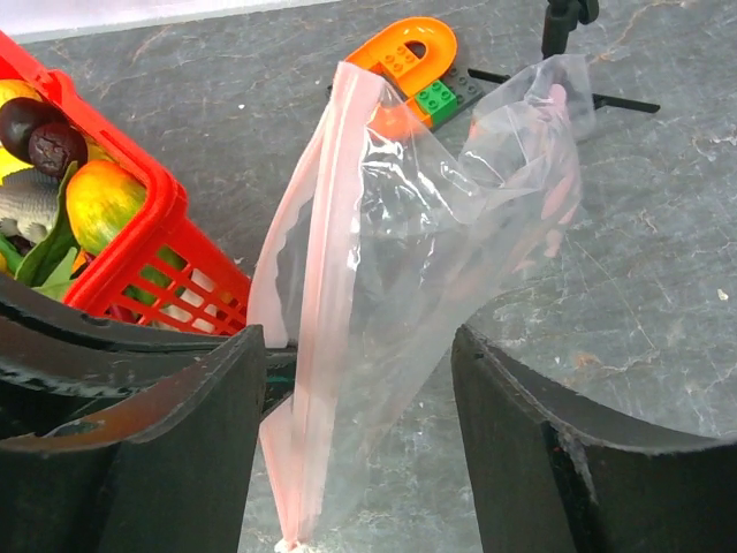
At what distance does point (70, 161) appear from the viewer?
456 millimetres

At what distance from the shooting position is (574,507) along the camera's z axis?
6.4cm

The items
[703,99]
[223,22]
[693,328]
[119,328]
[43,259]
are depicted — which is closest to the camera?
[119,328]

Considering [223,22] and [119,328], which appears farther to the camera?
[223,22]

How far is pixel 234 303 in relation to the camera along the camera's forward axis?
16.99 inches

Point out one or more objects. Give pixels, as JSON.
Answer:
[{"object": "zip-top bag", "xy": [431, 230]}]

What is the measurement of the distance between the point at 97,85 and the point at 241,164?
28.2cm

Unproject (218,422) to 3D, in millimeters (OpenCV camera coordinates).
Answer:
(-30, 29, 99)

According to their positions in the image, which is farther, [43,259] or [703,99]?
[703,99]

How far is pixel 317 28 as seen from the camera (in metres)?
0.615

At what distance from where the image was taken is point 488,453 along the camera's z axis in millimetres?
107

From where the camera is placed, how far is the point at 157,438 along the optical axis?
71 millimetres

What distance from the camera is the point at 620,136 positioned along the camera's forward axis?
477 mm

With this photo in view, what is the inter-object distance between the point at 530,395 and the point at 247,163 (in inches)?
20.97

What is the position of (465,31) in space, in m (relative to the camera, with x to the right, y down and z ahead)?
(0.110, -0.276, 0.560)

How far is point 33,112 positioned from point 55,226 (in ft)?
0.610

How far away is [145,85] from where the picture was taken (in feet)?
2.148

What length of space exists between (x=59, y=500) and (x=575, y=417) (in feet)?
0.235
